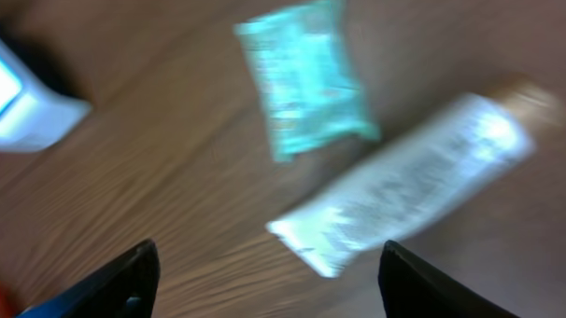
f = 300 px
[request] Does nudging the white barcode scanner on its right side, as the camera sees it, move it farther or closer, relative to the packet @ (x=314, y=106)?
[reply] farther
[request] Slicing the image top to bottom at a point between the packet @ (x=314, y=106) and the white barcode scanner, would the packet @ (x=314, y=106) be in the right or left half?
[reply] right
